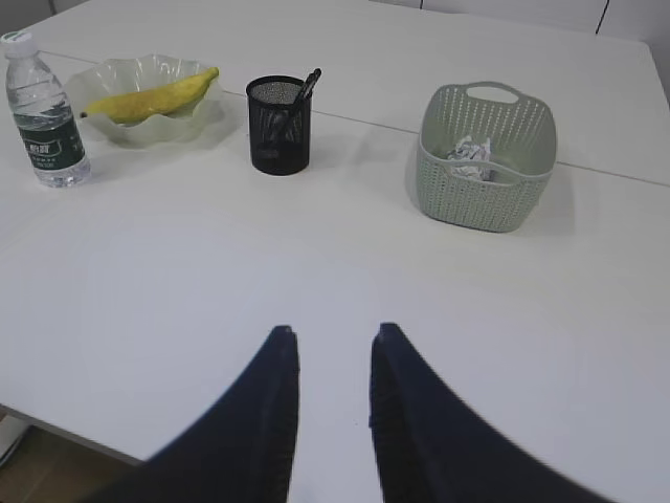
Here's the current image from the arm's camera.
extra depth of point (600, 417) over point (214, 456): 36 cm
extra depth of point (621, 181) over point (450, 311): 19 cm
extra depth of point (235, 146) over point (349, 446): 33 cm
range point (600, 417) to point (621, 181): 39 cm
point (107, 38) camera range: 100 cm
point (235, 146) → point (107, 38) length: 47 cm
